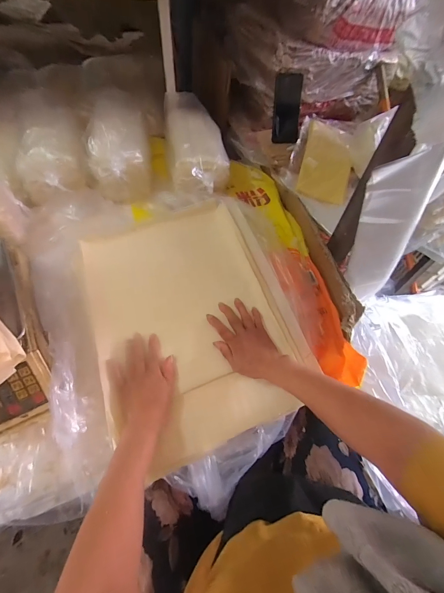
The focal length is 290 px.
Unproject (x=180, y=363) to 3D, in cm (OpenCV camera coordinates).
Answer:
(-7.5, 12.1, 51.5)

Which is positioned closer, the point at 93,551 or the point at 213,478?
the point at 93,551

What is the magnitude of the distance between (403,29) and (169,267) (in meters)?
0.498

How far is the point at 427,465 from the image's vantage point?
0.272 metres

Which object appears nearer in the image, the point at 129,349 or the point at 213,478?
the point at 213,478

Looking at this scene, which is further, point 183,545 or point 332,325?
point 332,325

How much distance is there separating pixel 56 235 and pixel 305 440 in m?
0.666

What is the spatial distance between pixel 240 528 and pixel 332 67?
1.029 metres

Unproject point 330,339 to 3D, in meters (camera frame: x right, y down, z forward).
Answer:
(0.225, 0.088, 0.590)

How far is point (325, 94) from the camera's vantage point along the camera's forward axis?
812mm

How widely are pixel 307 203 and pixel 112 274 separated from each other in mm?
473

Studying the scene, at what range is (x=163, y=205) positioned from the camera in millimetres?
693

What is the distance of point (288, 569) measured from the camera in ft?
0.998

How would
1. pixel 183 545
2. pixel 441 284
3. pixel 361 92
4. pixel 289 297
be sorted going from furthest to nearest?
pixel 441 284, pixel 361 92, pixel 289 297, pixel 183 545

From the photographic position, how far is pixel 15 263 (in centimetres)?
51.9

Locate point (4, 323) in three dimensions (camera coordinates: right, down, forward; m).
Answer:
(-0.325, 0.041, 0.425)

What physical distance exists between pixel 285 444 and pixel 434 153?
541 mm

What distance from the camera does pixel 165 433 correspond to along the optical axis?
0.464 metres

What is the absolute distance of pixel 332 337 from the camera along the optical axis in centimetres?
59.0

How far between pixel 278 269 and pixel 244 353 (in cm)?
21.2

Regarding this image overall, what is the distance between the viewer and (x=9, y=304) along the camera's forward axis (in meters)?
0.457

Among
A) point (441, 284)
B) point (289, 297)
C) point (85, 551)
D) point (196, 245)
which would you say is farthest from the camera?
point (441, 284)

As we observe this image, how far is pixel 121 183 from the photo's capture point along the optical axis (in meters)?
0.685
